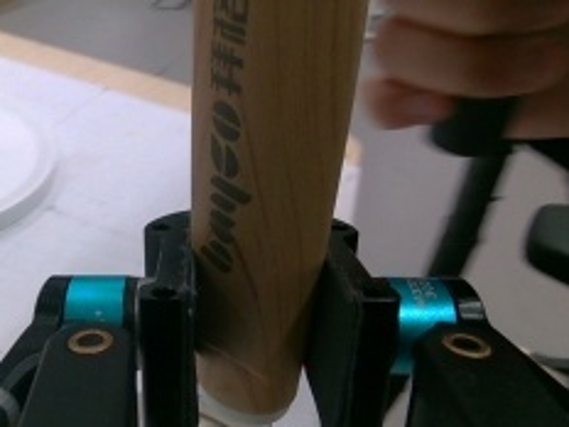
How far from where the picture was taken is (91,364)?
6.3 centimetres

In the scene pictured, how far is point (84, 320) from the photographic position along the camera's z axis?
0.08 meters

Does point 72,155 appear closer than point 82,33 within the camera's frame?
Yes

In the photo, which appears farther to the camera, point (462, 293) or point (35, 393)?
point (462, 293)

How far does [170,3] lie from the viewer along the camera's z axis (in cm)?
299.2

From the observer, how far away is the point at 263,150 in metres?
0.08

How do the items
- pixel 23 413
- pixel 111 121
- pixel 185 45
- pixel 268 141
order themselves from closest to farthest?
pixel 23 413, pixel 268 141, pixel 111 121, pixel 185 45

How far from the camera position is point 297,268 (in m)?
0.09

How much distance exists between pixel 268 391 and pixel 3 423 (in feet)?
0.16

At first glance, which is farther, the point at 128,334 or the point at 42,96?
the point at 42,96

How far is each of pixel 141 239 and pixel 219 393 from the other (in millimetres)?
244

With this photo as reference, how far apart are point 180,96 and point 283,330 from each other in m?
0.48

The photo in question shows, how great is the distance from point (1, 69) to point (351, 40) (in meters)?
0.49

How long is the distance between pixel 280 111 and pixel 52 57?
55.0cm

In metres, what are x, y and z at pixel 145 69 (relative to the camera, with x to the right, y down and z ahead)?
(-0.573, -0.592, 2.151)

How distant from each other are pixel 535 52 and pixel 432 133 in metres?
0.04

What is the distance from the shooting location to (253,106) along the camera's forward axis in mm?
78

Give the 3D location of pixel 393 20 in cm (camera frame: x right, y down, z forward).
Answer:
(2.8, -5.2, 15.1)

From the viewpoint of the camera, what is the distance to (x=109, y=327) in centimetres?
7.0

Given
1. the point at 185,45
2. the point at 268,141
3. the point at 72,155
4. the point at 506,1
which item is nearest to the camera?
the point at 268,141

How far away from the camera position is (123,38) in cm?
238.3

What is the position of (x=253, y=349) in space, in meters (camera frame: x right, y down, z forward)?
(-0.006, 0.024, 0.094)

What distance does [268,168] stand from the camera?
0.268 feet
